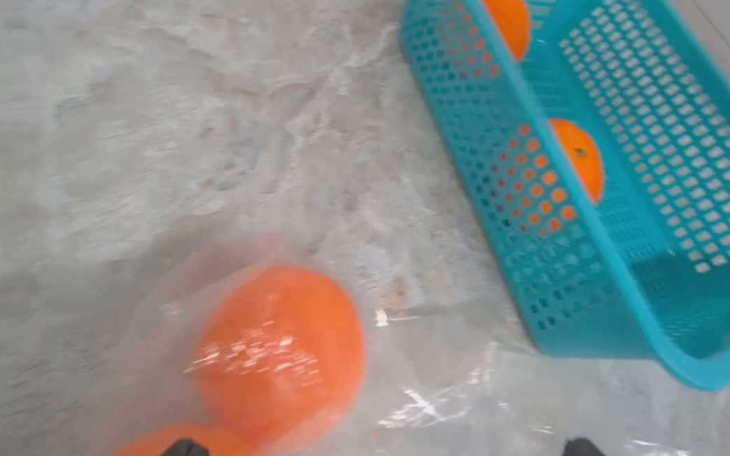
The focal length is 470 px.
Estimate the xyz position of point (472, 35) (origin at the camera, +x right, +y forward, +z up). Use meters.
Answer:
(0.070, 0.293, 0.118)

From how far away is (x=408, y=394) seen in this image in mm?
263

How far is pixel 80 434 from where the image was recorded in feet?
0.670

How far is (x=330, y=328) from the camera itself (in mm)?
213

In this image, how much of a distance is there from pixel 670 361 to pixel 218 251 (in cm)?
22.5

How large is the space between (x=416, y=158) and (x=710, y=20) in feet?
1.837

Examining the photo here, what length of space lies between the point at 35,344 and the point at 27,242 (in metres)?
0.046

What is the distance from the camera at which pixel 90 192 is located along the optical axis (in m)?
0.247

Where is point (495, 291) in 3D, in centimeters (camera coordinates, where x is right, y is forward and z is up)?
(8.9, 31.7, -4.0)

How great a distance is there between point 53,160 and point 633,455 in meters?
0.378

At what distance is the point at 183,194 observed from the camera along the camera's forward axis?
0.870 feet

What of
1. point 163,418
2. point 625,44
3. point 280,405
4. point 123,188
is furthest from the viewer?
point 625,44

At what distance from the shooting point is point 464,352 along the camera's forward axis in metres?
0.288

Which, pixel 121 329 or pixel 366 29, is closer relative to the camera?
pixel 121 329

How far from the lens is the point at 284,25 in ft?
1.161

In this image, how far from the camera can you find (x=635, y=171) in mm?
432

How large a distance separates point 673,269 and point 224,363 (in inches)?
15.19

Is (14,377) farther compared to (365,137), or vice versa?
(365,137)

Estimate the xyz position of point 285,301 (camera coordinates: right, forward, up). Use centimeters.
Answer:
(-3.5, 21.4, -3.0)

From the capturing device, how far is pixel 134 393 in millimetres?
217

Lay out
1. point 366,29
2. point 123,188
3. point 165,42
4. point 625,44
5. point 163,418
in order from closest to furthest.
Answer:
1. point 163,418
2. point 123,188
3. point 165,42
4. point 366,29
5. point 625,44

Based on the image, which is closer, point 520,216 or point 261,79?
point 520,216

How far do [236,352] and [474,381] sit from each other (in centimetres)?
14.8
